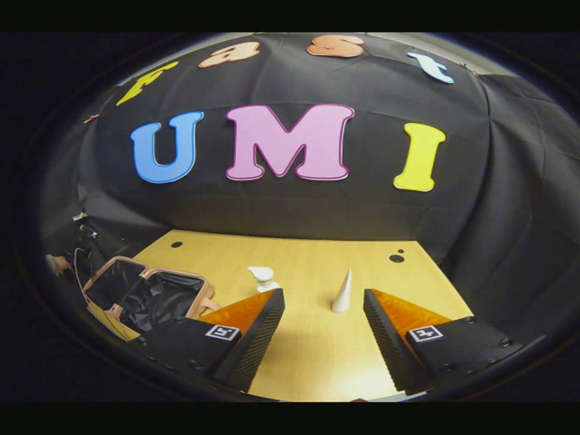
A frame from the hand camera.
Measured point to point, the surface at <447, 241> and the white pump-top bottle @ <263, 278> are eighty centimetres apart.
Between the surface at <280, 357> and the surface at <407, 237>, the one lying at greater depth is the surface at <407, 237>.
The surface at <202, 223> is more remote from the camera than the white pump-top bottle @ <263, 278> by thirty-eight centimetres.
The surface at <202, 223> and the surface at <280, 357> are sixty-one centimetres apart.
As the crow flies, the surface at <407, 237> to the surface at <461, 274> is thirty-six centimetres.
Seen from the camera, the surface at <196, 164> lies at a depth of fifty-two centimetres.
